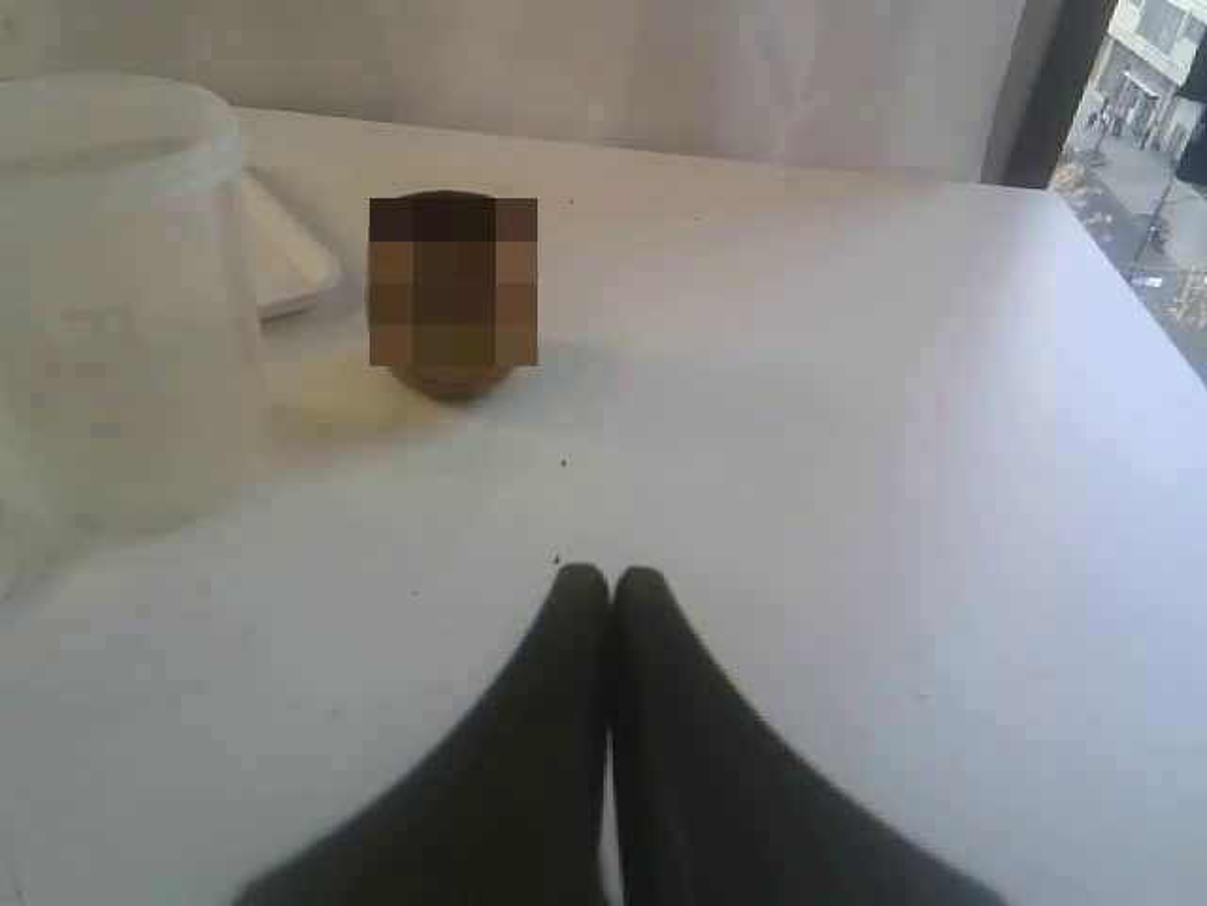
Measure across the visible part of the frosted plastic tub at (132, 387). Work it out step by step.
True span ≈ 16.9 cm
Edge pixels: (132, 76), (132, 527)
Apparent span = 527 - 76 = 451 px
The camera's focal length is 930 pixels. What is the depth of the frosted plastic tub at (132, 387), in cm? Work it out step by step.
Distance = focal length · true span / apparent span = 930 · 16.9 / 451 = 34.8 cm
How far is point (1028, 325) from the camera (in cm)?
52.3
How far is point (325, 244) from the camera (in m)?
0.55
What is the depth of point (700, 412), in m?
0.43
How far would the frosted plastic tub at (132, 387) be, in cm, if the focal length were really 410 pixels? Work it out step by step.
Distance = focal length · true span / apparent span = 410 · 16.9 / 451 = 15.4 cm
